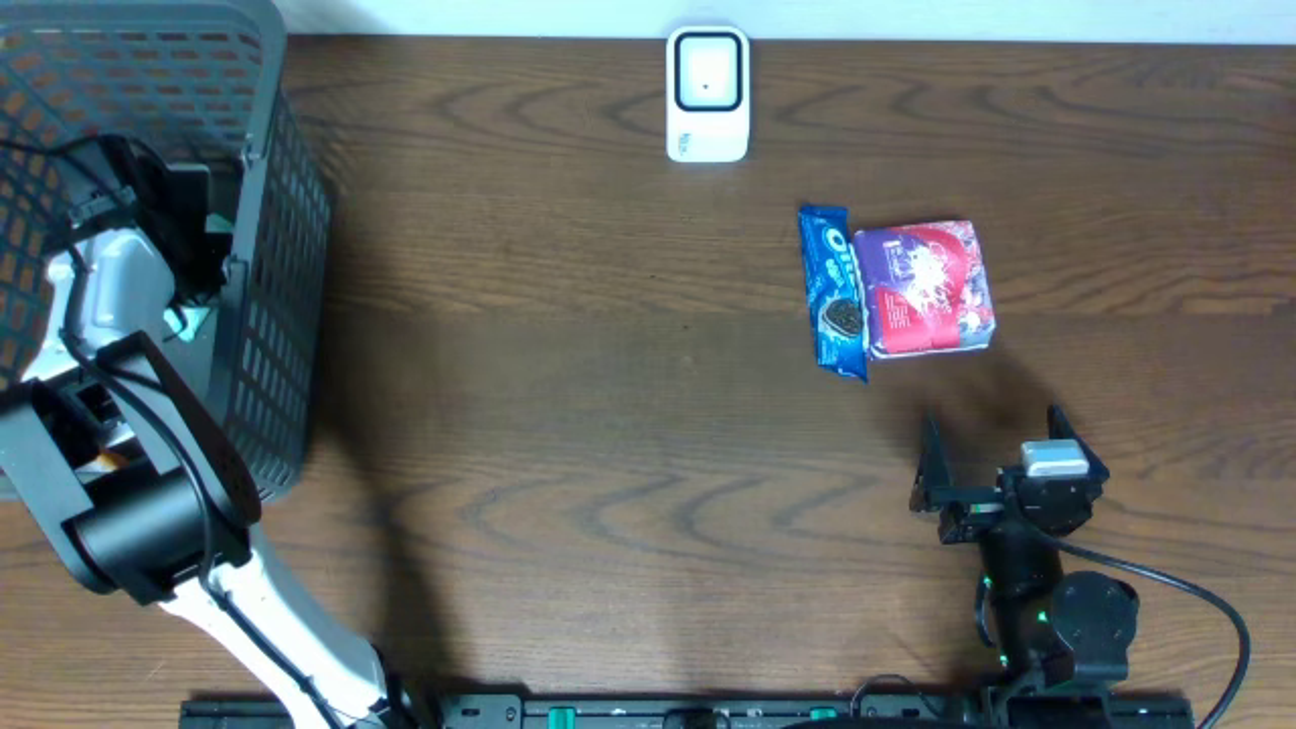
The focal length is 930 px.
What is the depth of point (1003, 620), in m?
0.680
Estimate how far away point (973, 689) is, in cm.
72.9
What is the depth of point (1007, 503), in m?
0.694
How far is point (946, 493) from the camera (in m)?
0.701
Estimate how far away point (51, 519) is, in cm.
49.2
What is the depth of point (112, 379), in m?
0.492
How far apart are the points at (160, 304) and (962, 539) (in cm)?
62.2
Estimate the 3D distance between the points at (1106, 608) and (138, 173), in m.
0.787
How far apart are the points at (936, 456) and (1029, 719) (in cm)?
19.7
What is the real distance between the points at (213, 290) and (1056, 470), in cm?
75.1
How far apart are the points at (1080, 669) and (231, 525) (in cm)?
51.9
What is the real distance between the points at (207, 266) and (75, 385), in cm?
34.0
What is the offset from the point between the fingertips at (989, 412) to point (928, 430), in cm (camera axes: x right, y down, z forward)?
-5.5, 1.4, -1.6
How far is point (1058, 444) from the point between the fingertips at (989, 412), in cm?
6.0
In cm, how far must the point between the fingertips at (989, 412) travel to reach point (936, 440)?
6.1
